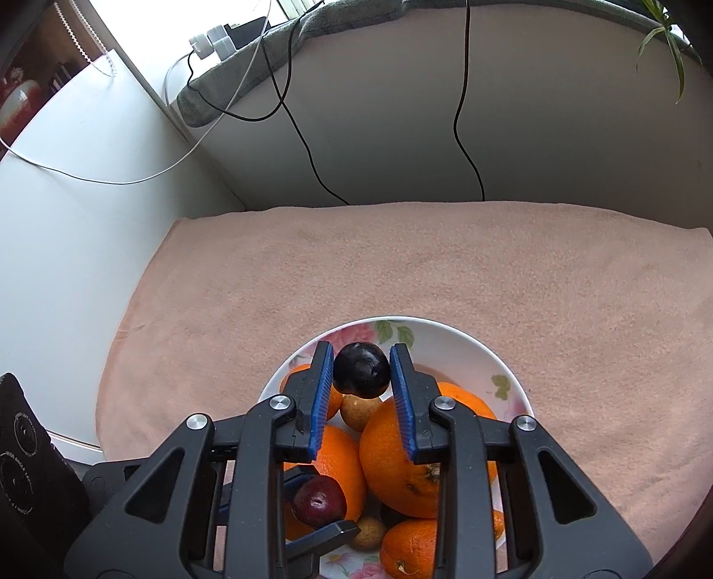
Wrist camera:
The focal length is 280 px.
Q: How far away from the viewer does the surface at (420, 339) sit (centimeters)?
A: Measured from the camera, the surface at (420, 339) is 16.0 cm away.
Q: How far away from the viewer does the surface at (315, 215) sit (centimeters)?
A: Measured from the camera, the surface at (315, 215) is 29.1 cm away.
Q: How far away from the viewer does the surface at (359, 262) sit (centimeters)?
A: Measured from the camera, the surface at (359, 262) is 23.7 cm away.
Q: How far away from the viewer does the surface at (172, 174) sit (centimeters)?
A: Measured from the camera, the surface at (172, 174) is 42.0 cm away.
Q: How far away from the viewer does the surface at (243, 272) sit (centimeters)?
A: Measured from the camera, the surface at (243, 272) is 28.7 cm away.
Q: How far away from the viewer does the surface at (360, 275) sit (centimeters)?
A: Measured from the camera, the surface at (360, 275) is 23.1 cm away.
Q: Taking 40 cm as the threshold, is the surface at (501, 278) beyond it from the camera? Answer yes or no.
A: no
